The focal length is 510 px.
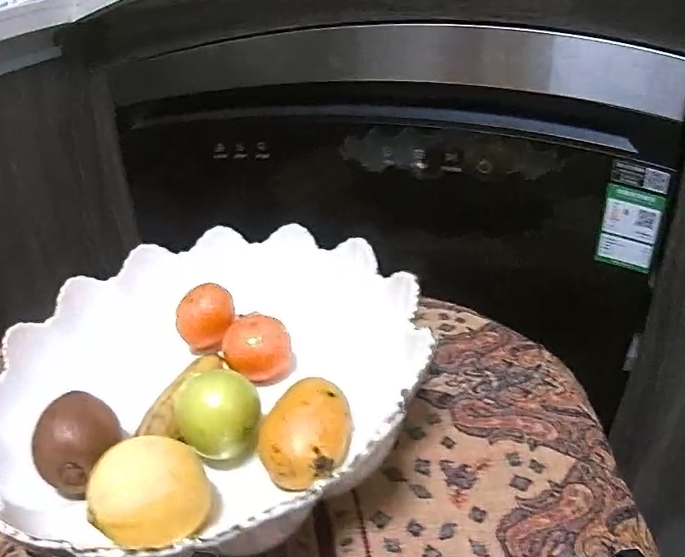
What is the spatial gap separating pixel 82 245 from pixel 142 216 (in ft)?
0.301

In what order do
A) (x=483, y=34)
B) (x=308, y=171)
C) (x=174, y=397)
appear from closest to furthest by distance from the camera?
(x=174, y=397), (x=483, y=34), (x=308, y=171)

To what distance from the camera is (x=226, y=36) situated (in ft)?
1.506

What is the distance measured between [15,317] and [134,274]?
0.290 m

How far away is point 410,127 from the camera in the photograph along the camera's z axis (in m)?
0.412

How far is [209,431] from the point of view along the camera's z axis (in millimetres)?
250

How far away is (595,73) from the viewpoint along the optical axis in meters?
0.315

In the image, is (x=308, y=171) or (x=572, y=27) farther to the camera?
(x=308, y=171)

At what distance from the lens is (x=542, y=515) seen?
22.0 centimetres

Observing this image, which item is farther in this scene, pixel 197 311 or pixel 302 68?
pixel 302 68

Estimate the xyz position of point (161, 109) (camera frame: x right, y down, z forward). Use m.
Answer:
(-0.207, -0.202, 0.541)

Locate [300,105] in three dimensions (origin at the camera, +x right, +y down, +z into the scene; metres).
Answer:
(-0.042, -0.164, 0.462)

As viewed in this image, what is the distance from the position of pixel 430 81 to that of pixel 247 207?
0.241 meters

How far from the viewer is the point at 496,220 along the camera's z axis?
40.8cm

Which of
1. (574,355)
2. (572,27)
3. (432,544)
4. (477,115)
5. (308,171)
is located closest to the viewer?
(432,544)

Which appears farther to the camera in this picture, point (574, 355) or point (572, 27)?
point (574, 355)

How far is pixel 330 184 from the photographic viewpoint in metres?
0.476

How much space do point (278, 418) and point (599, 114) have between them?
30.3 cm

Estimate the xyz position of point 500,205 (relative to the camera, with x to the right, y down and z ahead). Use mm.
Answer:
(125, -63, 401)

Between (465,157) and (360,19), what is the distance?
14.8cm

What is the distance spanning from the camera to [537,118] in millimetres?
360

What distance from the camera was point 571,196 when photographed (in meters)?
0.365

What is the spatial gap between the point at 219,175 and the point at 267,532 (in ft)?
1.414
